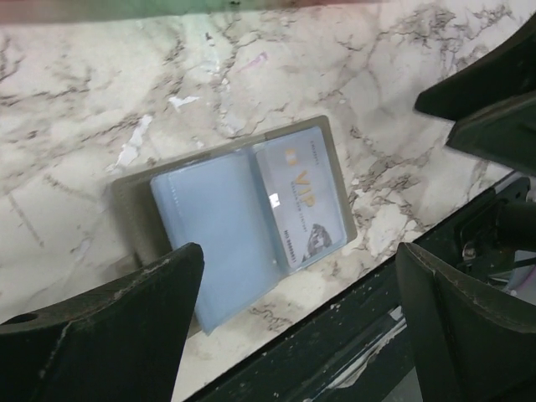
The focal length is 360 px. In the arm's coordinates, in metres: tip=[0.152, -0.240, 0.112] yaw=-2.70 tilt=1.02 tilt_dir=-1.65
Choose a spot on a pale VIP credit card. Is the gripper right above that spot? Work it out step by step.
Pale VIP credit card: pixel (293, 161)
Where the gripper would land: (216, 233)
Gap right in the image: about 0.060 m
Gap up in the image: about 0.046 m
Image right, in the arm's axes = (cos(yaw), sin(yaw)) = (cos(-2.70), sin(-2.70)) = (-0.904, -0.427)
Image up, in the arm's axes = (-sin(yaw), cos(yaw)) = (0.427, -0.904)
Move = gap right * image right + gap up * image up = 0.060 * (-0.904, -0.427) + 0.046 * (0.427, -0.904) = (-0.035, -0.067) m
Target = tip + move = (0.152, -0.240) + (-0.035, -0.067) = (0.117, -0.307) m
Length of the move = sqrt((-0.035)^2 + (-0.067)^2) = 0.076 m
Lined up (within 0.02 m)? 0.076 >= 0.02, so no
